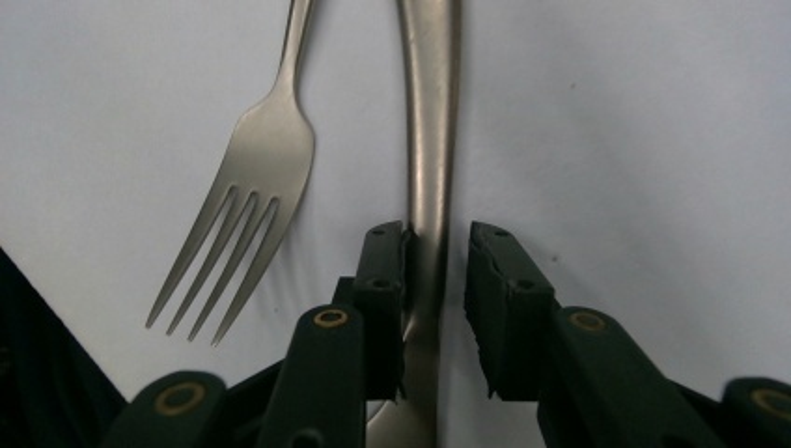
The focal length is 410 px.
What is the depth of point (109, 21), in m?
0.111
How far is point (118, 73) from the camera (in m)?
0.112
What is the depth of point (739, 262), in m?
0.105
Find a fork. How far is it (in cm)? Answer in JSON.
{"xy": [256, 191], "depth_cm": 11.1}
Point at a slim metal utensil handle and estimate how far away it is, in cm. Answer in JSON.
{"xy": [402, 426], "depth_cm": 9.3}
